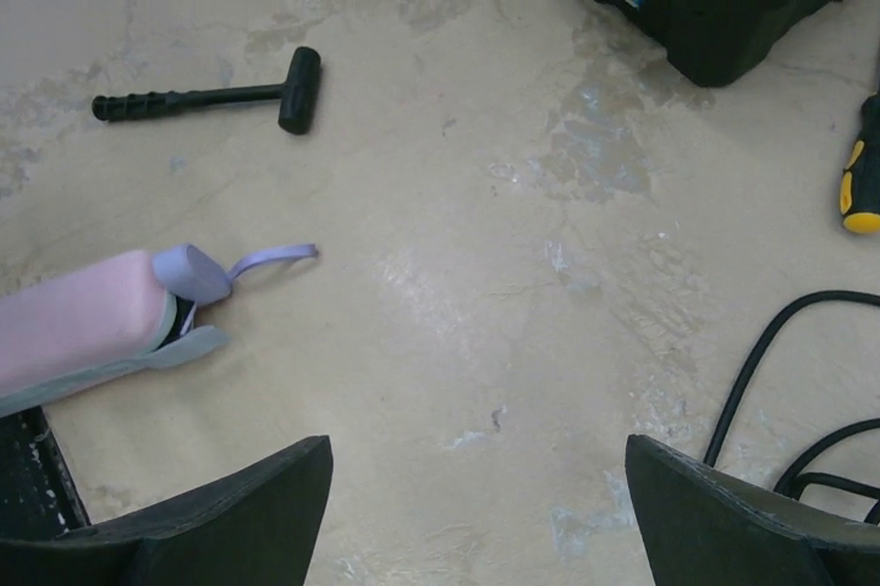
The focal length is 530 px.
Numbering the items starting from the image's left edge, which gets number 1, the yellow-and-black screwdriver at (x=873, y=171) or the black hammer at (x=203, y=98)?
The black hammer

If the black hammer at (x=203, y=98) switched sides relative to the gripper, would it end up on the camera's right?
Yes

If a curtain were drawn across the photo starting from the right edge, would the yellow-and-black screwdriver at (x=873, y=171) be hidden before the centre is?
Yes

